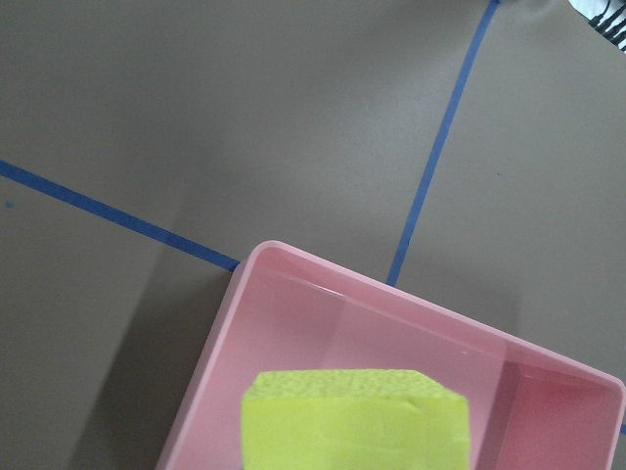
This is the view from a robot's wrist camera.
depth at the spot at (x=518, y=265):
45.3 cm
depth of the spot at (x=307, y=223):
38.8 cm
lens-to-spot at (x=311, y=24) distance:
39.9 cm
